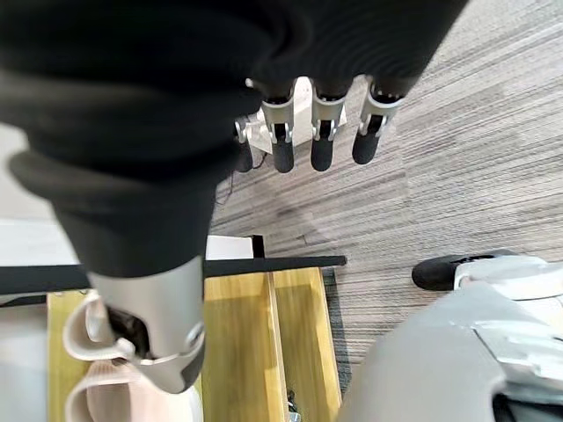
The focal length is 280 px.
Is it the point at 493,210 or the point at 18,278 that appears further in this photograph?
the point at 493,210

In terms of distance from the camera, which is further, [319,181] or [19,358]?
[319,181]

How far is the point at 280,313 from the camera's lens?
0.617m

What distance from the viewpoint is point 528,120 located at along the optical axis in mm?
488

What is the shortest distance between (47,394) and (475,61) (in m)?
0.915

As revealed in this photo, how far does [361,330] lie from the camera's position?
25.09 inches

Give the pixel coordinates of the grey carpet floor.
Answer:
(457,177)

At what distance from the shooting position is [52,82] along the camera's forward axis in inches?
1.46

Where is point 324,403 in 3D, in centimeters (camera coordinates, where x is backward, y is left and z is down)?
(-56.7, -11.3, 37.0)

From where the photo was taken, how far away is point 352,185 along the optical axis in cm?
67.7

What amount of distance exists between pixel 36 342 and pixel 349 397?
46.1 cm

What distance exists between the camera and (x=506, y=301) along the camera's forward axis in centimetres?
16.6

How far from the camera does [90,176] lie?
0.042 metres

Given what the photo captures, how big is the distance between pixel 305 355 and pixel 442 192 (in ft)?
1.446

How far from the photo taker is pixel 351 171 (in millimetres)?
679

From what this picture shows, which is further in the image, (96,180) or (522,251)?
(522,251)

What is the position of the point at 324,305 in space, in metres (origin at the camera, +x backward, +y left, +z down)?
(-0.608, -0.122, 0.180)

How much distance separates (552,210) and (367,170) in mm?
331
